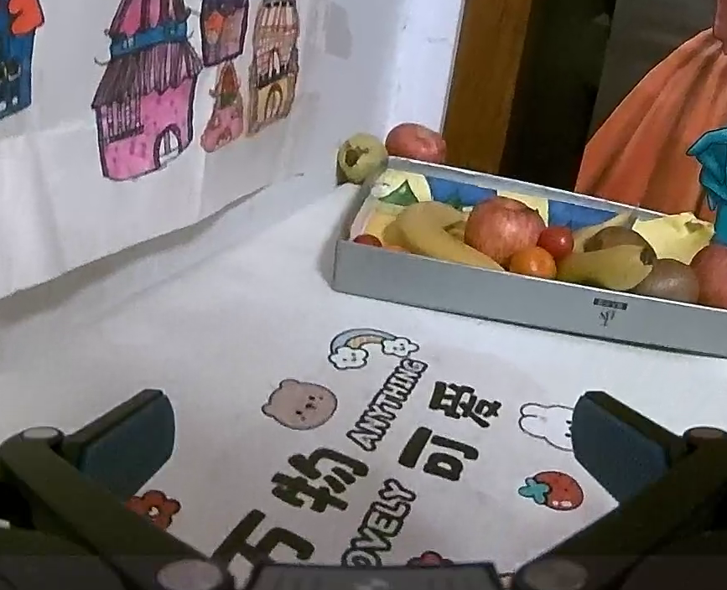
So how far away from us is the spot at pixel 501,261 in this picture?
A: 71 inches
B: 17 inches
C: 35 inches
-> B
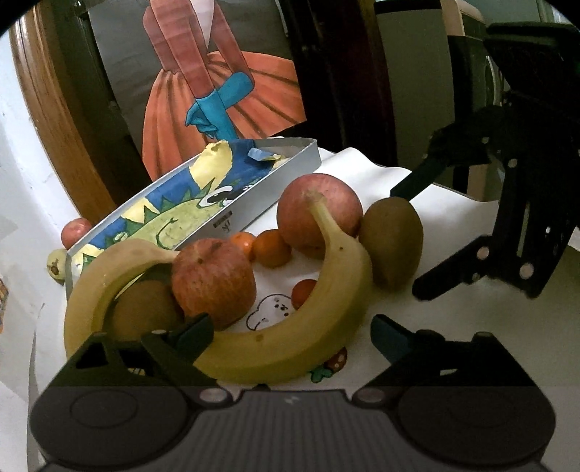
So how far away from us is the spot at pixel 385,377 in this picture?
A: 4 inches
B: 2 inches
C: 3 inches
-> C
